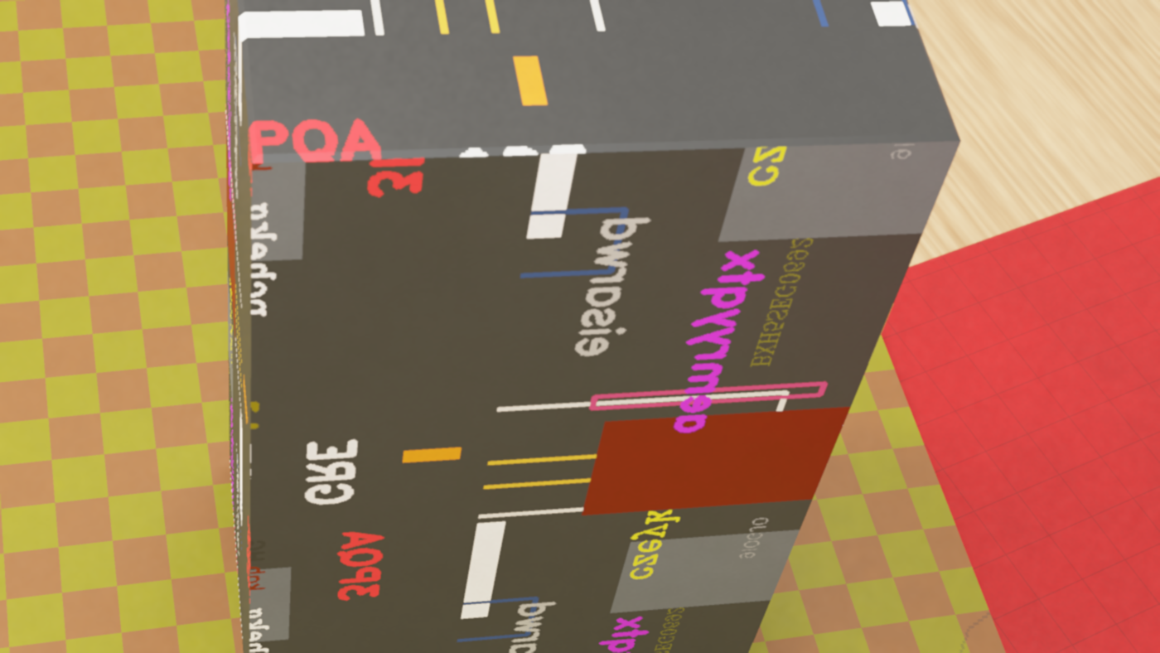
Compute the depth of the spot at <516, 394> in camera coordinates. Round it. Tell me briefly.
The spot at <516, 394> is at a depth of 30cm.

How far is it from the spot at <828, 335> over to the spot at <506, 2>? Round it. Tell me briefly.
The spot at <828, 335> and the spot at <506, 2> are 7cm apart.

How far back from the lens is the spot at <236, 429>? Round it. Tell me briefly.
Relative to the camera, the spot at <236, 429> sits at a depth of 36cm.

